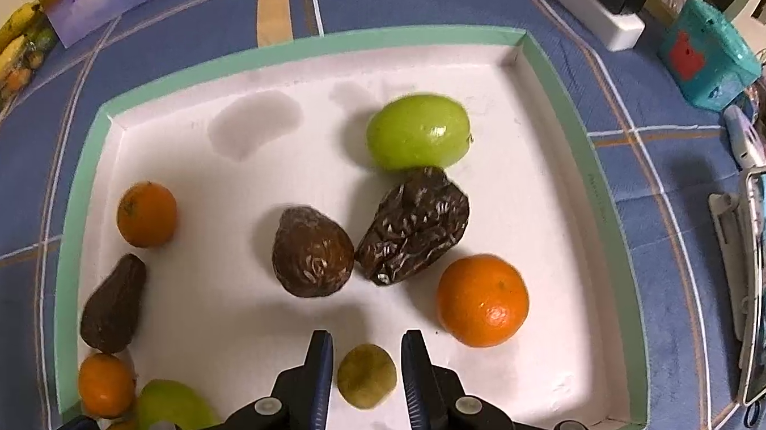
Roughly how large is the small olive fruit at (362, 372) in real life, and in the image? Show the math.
True size: about 2.4 cm
Edge pixels: (345, 355), (387, 397)
Apparent size = sqrt((387 - 345)^2 + (397 - 355)^2) = 59 px
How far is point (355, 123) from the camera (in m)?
0.18
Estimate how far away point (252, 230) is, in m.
0.17
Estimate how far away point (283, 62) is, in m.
0.18
